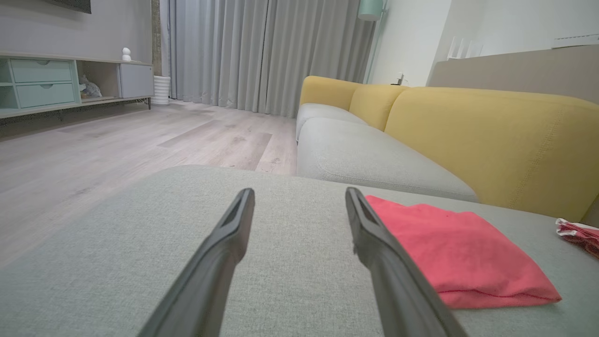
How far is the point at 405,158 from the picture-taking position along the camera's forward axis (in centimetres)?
85.7

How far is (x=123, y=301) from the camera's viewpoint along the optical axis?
19.2 cm

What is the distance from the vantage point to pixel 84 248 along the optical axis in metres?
0.240

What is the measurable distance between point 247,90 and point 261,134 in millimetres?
1551

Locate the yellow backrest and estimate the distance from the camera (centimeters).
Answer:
[491,136], 75.9 centimeters

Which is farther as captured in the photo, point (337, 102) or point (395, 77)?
point (337, 102)

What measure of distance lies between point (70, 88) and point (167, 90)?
1369 mm

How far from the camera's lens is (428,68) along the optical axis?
175.0cm

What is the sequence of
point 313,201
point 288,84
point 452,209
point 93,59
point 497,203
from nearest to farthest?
point 313,201 → point 452,209 → point 497,203 → point 93,59 → point 288,84

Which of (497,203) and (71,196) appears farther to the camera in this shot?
(71,196)

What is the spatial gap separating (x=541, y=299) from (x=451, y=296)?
0.416 feet

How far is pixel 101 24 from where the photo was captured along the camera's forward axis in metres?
2.103

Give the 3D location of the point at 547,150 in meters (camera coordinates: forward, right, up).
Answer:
(0.601, 0.693, 0.079)

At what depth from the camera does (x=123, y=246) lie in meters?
0.248

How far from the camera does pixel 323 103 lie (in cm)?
279.8

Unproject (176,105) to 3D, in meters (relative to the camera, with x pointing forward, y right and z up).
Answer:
(3.096, -1.683, 1.011)

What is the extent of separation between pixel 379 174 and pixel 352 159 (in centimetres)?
10.3

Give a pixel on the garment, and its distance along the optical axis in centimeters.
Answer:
(458, 253), 26.2 centimeters

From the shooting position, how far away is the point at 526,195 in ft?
2.136
